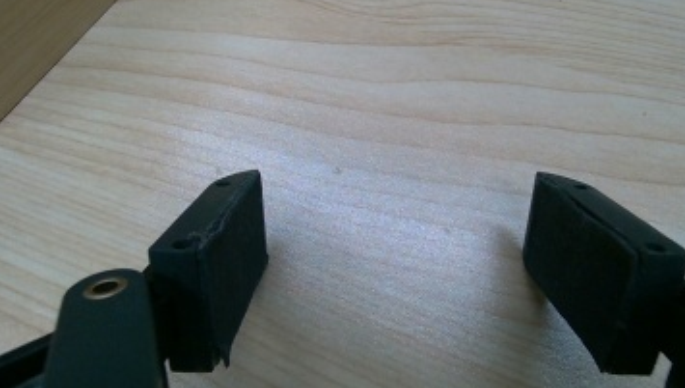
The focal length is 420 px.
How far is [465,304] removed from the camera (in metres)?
0.099

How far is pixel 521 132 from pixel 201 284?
10.0 centimetres

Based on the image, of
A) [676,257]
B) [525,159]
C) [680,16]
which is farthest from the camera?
[680,16]

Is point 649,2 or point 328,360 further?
point 649,2

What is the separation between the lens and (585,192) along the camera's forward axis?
3.12 inches

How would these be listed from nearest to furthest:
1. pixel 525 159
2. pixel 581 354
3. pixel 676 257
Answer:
1. pixel 676 257
2. pixel 581 354
3. pixel 525 159

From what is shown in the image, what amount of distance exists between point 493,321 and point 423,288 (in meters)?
0.018

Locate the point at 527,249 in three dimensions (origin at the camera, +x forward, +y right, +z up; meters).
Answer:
(0.100, 0.045, -0.014)

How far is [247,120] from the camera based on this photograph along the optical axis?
0.127 meters

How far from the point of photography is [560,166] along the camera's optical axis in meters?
0.115

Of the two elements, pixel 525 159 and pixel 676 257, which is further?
pixel 525 159

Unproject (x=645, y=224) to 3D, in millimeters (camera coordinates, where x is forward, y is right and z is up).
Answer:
(67, 51, -5)

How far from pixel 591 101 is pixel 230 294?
0.392 ft

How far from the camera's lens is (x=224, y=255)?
6.7cm

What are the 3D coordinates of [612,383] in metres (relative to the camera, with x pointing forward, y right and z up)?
(0.089, 0.059, -0.041)

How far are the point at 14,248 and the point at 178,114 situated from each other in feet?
0.177

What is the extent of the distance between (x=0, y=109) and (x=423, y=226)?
0.422 ft

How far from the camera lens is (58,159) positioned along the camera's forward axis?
12.2 centimetres

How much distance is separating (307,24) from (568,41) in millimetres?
89

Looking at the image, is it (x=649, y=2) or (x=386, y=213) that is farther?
(x=649, y=2)

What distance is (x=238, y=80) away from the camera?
0.440 ft

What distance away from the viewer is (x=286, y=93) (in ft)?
0.430

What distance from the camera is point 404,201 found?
112 mm
